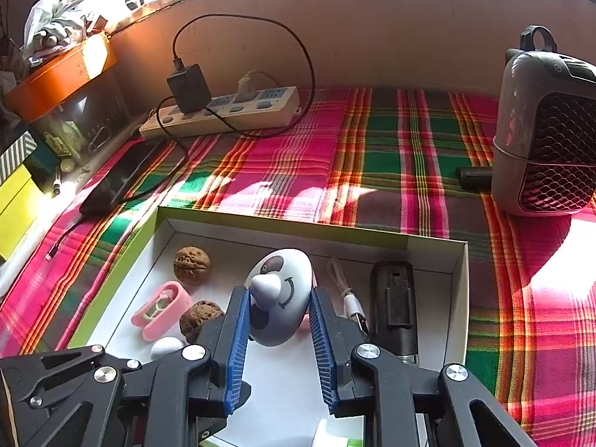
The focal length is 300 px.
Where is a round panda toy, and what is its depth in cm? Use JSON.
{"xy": [278, 295], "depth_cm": 11.7}
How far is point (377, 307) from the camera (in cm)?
15.4
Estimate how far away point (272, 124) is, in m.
0.36
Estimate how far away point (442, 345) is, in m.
0.14
